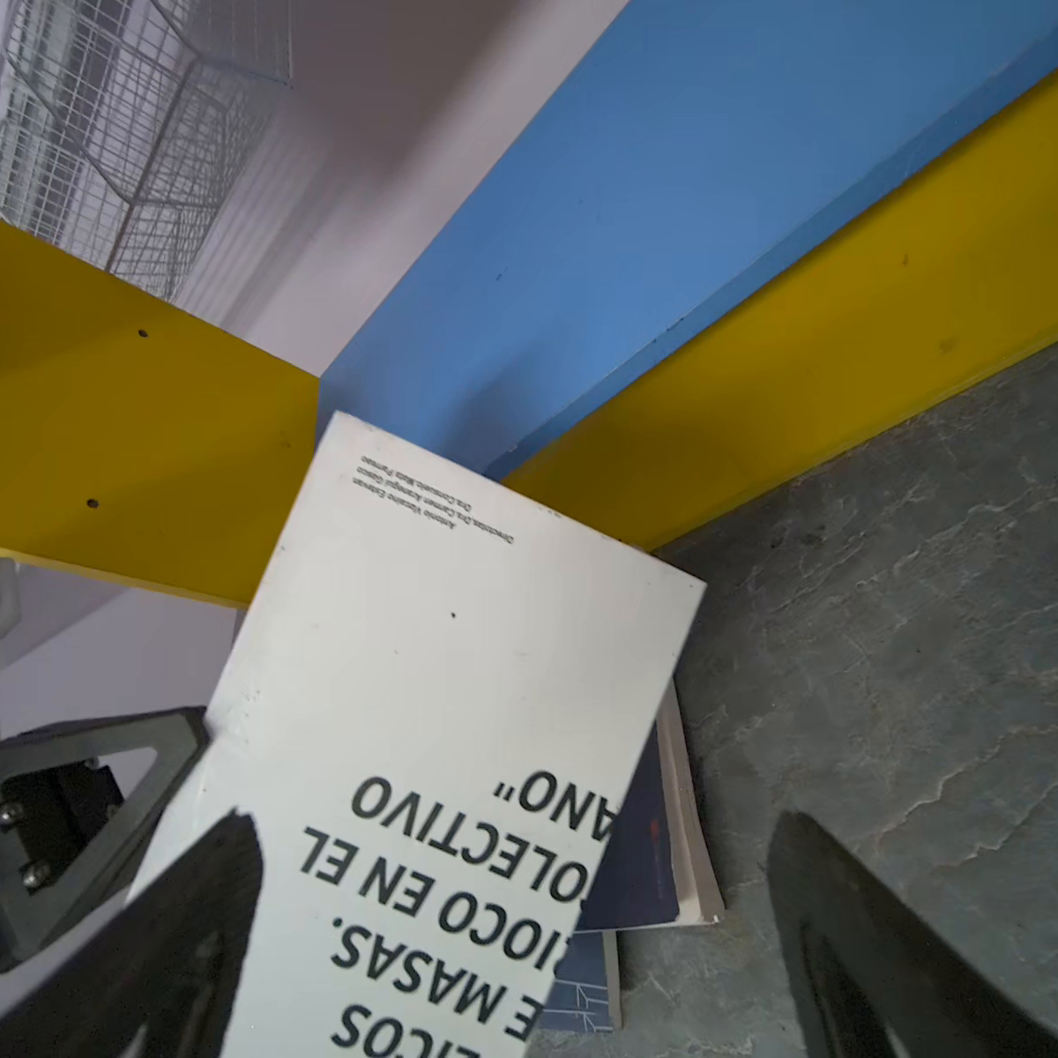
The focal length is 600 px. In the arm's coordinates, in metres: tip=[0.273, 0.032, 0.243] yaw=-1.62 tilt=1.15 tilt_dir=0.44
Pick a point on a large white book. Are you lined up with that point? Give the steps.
Large white book: at (443, 659)
Spot straight below the gripper: (927, 835)
Offset right in the image ≈ -0.099 m
Offset up in the image ≈ 0.056 m
Image right, in the arm's axes = (cos(yaw), sin(yaw)) = (cos(-1.62), sin(-1.62)) = (-0.049, -0.999)
Image up, in the arm's axes = (-sin(yaw), cos(yaw)) = (0.999, -0.049)
Move = offset right × image right + offset up × image up = -0.099 × (-0.049, -0.999) + 0.056 × (0.999, -0.049) = (0.061, 0.096) m
Target = tip + move = (0.273, 0.032) + (0.061, 0.096) = (0.334, 0.128) m
Length of the move = √(0.061² + 0.096²) = 0.114 m
Lined up (within 0.02 m)? 0.114 ≥ 0.02, so no
